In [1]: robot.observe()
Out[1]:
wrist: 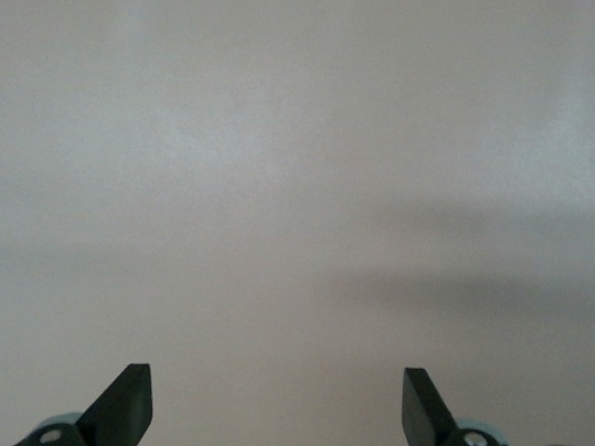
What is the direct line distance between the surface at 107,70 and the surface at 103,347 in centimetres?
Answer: 33.8 centimetres
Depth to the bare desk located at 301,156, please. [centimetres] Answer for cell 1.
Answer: 49.7 centimetres
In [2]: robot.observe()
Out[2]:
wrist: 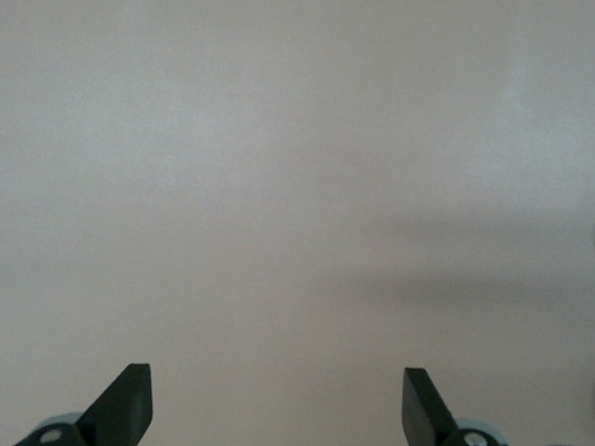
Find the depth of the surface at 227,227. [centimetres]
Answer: 59.8 centimetres
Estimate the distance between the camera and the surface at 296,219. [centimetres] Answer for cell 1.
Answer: 50.5 centimetres
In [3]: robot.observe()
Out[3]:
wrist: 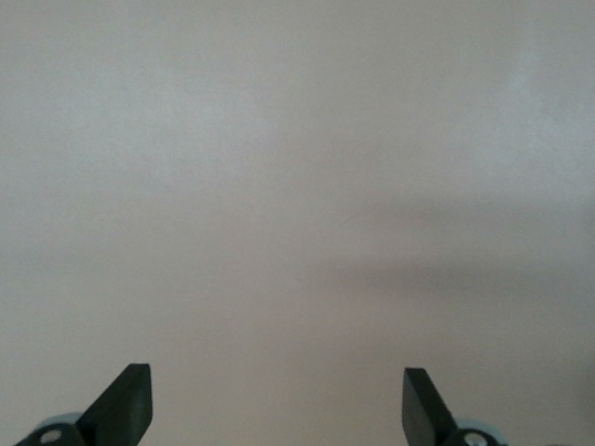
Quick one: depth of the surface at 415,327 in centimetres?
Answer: 59.4 centimetres
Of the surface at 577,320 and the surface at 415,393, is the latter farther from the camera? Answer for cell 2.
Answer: No
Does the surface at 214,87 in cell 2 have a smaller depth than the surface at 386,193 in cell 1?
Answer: No
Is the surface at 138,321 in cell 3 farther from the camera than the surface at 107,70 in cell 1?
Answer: Yes
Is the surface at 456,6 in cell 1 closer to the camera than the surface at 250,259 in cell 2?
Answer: Yes
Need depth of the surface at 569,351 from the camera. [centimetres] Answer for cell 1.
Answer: 49.6 centimetres
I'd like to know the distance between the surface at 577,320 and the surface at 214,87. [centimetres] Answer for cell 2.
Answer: 60.8 centimetres
